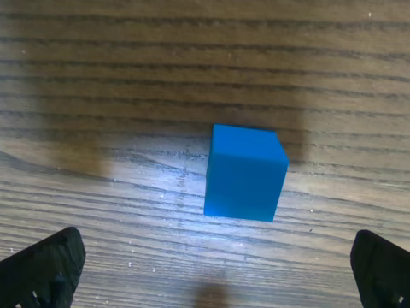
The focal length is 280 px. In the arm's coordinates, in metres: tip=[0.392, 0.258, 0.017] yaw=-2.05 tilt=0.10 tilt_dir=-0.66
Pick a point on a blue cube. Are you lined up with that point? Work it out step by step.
Blue cube: at (243, 171)
Going straight down, the gripper lands at: (217, 194)
Gap right in the image ≈ 0.008 m
Gap up in the image ≈ 0.026 m
Image right, in the arm's axes = (cos(yaw), sin(yaw)) = (cos(-2.05), sin(-2.05)) = (-0.461, -0.887)
Image up, in the arm's axes = (-sin(yaw), cos(yaw)) = (0.887, -0.461)
Move = gap right × image right + gap up × image up = 0.008 × (-0.461, -0.887) + 0.026 × (0.887, -0.461) = (0.019, -0.019) m
New position = tip + move = (0.392, 0.258) + (0.019, -0.019) = (0.411, 0.239) m
Distance to move = √(0.019² + (-0.019)²) = 0.027 m
Lined up (within 0.02 m)? 0.027 ≥ 0.02, so no
